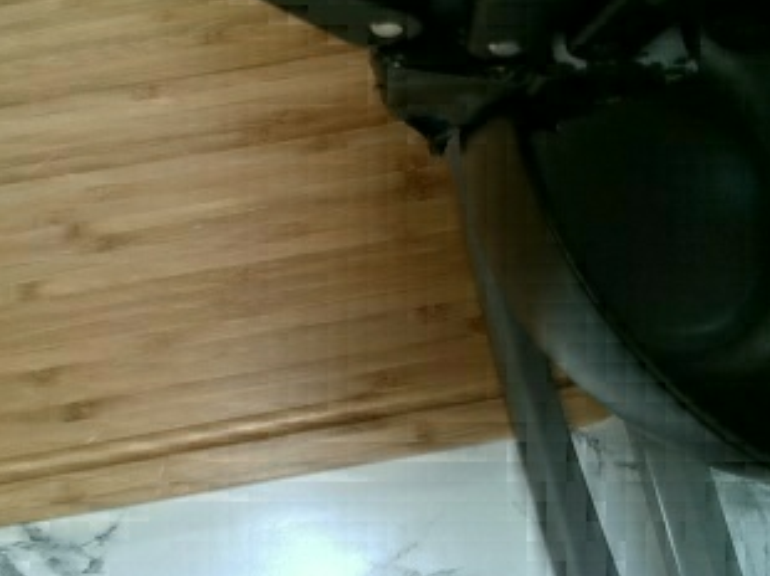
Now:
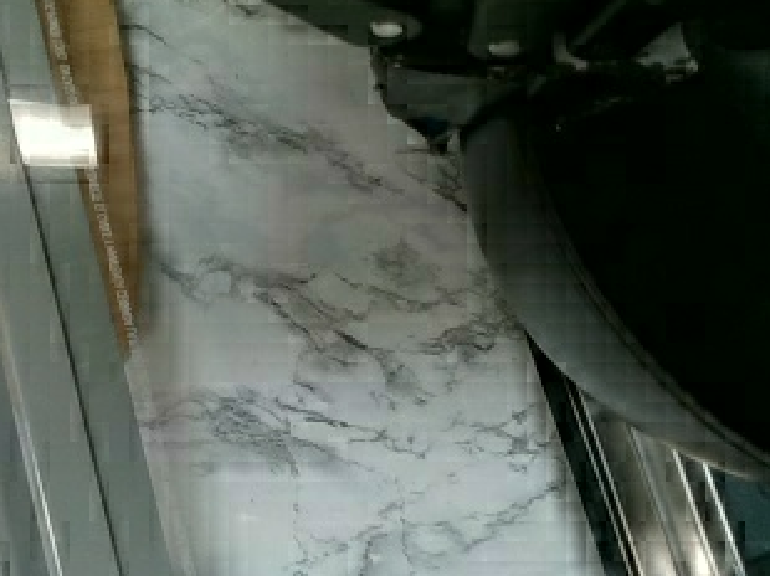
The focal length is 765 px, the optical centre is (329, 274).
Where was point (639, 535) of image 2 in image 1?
out of view
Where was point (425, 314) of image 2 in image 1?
out of view
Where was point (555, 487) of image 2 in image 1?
out of view
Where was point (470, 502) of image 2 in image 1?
out of view
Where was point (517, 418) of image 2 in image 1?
out of view
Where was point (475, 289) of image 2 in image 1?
out of view
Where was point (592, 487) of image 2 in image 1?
out of view
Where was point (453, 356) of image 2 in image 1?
out of view
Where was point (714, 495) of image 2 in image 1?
out of view
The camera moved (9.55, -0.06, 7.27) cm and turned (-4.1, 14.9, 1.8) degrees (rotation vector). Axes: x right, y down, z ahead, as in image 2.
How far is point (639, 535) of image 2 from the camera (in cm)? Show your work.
Match in image 1: out of view, so can't triangulate
Estimated depth ≈ 23.4 cm
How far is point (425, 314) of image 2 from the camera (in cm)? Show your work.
Match in image 1: out of view, so can't triangulate
Estimated depth ≈ 27.5 cm
